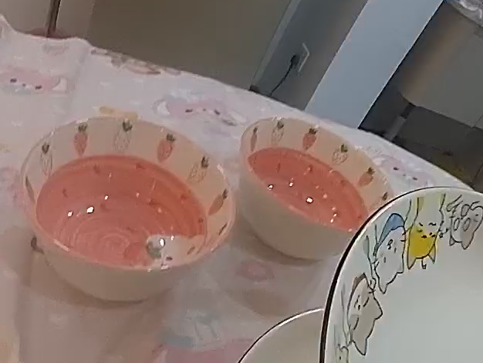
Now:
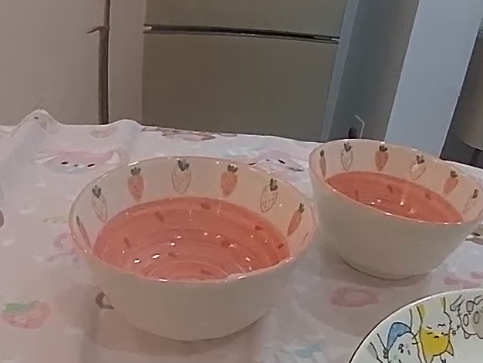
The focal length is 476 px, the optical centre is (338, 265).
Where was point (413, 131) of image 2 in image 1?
[352, 76]
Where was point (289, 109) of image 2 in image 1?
[239, 27]
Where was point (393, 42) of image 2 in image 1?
out of view
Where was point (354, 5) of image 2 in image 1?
out of view
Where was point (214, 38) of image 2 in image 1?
out of view
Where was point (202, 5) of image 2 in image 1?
out of view
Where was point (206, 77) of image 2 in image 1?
out of view
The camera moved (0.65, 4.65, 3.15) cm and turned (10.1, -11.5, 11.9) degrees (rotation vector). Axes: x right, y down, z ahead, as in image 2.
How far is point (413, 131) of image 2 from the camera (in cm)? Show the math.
Match in image 1: (352, 76)
Lens distortion: too large to triangulate
Depth by eye ≈ 153.5 cm
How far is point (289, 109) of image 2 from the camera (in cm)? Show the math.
Match in image 1: (239, 27)
Lens distortion: too large to triangulate
Depth by eye ≈ 126.6 cm
